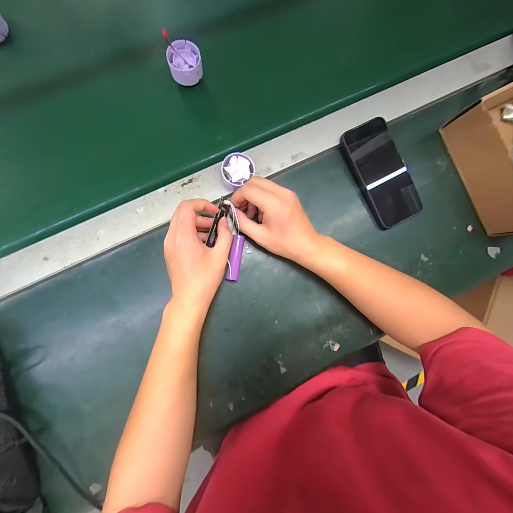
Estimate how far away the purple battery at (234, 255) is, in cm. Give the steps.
Edge pixels: (239, 234), (231, 281)
Actual size parallel to the image plane ≈ 6.9 cm
Size in pixels = √((239 − 231)² + (281 − 234)²) = 48 px
Focal length ≈ 240 px
Distance from the camera = focal length × actual size ÷ size in pixels = 240 × 6.9 ÷ 48 = 34.5 cm
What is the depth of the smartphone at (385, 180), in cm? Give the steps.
Edge pixels: (358, 126), (403, 221)
Actual size parallel to the image plane ≈ 16.5 cm
Size in pixels = √((403 − 358)² + (221 − 126)²) = 105 px
Distance from the camera = focal length × actual size ÷ size in pixels = 240 × 16.5 ÷ 105 = 37.7 cm
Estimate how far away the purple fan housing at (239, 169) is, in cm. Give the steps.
Edge pixels: (233, 152), (233, 191)
Actual size parallel to the image plane ≈ 5.5 cm
Size in pixels = 191 − 152 = 39 px
Distance from the camera = focal length × actual size ÷ size in pixels = 240 × 5.5 ÷ 39 = 33.8 cm
